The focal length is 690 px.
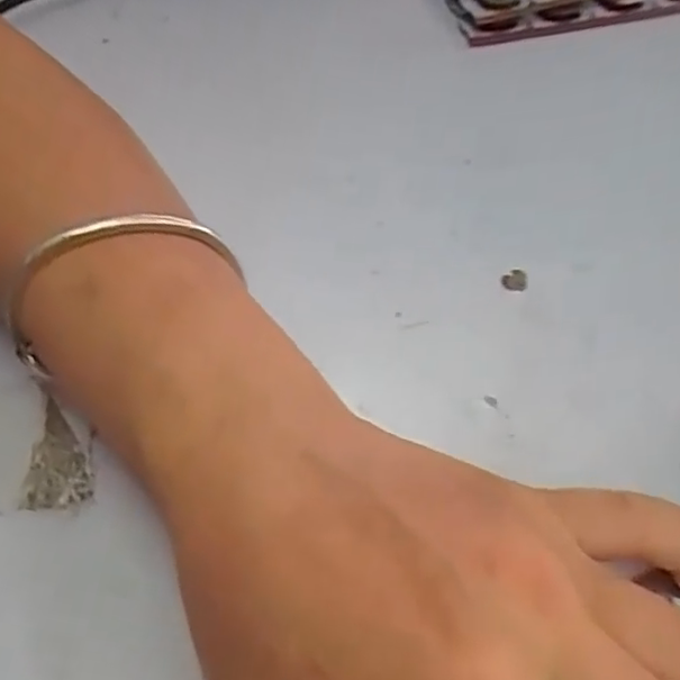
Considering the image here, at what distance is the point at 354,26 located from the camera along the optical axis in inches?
16.13

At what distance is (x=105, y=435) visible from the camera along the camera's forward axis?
0.574ft

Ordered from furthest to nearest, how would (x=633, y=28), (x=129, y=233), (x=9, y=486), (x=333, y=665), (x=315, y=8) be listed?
(x=315, y=8), (x=633, y=28), (x=9, y=486), (x=129, y=233), (x=333, y=665)

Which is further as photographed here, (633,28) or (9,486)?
(633,28)

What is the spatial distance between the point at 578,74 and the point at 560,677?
28.9 centimetres

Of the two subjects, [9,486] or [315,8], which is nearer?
[9,486]

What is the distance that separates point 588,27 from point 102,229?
250 millimetres

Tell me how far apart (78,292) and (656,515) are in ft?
0.515

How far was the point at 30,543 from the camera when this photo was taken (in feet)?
0.661

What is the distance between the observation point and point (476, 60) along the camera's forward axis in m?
0.332

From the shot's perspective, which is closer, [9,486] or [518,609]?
[518,609]

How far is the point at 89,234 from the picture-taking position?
0.185 meters

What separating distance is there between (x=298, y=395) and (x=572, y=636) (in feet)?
0.263

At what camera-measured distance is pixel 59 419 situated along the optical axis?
0.222 m

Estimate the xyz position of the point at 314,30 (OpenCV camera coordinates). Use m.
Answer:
(-0.016, -0.193, 0.426)

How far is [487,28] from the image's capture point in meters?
0.310

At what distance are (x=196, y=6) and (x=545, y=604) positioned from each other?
0.370 meters

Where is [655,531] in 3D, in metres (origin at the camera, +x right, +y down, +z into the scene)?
(0.076, 0.046, 0.167)

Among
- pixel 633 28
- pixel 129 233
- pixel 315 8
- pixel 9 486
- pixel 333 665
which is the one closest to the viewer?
pixel 333 665

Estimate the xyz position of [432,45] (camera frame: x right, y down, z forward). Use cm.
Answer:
(4.7, -15.0, 34.8)

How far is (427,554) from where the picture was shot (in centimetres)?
13.9

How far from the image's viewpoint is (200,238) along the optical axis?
0.659ft
